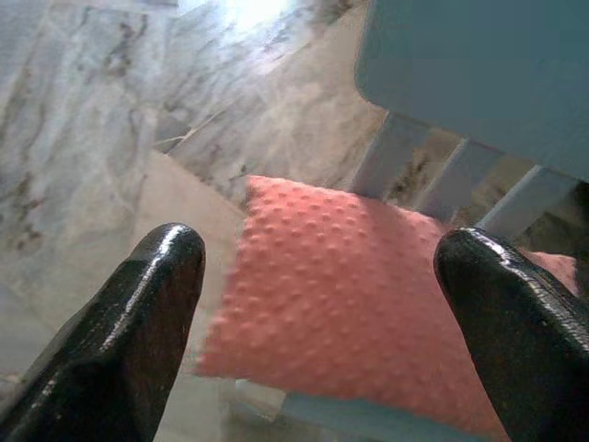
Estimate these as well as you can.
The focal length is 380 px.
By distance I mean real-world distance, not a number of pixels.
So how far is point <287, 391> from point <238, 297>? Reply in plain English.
Close to 4.1 inches.
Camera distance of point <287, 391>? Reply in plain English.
I'd estimate 14.6 inches.
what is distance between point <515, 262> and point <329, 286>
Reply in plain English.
Around 12.2 inches.
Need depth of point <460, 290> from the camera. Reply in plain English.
3.5 inches or so.
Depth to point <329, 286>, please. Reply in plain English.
Roughly 14.9 inches from the viewpoint.
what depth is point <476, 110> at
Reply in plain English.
Estimated at 14.5 inches.
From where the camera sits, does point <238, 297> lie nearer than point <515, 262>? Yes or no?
no
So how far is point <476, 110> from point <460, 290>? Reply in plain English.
roughly 13.2 inches
